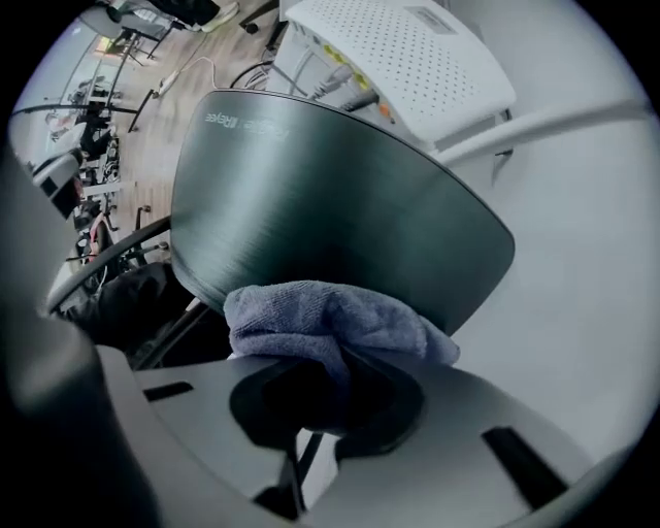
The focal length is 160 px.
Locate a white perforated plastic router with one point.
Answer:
(414, 62)

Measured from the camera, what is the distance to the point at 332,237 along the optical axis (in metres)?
0.081

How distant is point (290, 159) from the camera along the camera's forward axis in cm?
6.9

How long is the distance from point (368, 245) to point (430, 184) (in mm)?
44

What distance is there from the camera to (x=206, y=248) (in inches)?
3.82

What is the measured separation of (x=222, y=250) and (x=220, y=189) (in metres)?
0.041

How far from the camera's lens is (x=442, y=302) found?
82 millimetres

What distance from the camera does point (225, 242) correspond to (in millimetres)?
93

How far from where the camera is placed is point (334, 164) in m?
0.067

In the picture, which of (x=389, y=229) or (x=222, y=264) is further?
(x=222, y=264)

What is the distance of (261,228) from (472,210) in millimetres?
117

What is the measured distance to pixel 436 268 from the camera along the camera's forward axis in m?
0.077

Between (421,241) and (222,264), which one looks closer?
(421,241)

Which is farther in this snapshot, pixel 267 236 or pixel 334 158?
pixel 267 236

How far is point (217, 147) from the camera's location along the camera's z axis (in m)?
0.070

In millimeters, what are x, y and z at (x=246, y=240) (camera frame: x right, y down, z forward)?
(-54, -15, 90)

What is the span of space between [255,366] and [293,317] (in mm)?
36

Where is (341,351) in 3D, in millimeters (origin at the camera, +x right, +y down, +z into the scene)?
(6, 56, 92)

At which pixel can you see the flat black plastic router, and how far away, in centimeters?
(330, 195), 7.3 centimeters
